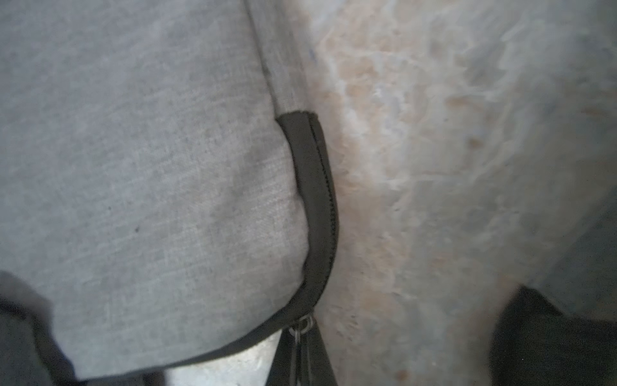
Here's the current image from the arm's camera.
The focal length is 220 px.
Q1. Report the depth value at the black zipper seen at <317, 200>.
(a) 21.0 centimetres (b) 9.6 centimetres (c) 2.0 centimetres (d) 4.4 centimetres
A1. (b) 9.6 centimetres

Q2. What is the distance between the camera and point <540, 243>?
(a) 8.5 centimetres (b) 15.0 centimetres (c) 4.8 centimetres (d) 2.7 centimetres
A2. (a) 8.5 centimetres

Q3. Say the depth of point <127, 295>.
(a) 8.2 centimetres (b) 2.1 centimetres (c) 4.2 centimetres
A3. (a) 8.2 centimetres

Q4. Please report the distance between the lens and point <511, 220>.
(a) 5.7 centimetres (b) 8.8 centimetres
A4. (b) 8.8 centimetres

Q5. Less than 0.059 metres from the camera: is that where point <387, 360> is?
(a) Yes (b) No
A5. (b) No

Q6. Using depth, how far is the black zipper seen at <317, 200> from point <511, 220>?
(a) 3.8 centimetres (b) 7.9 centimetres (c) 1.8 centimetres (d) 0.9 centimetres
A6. (b) 7.9 centimetres

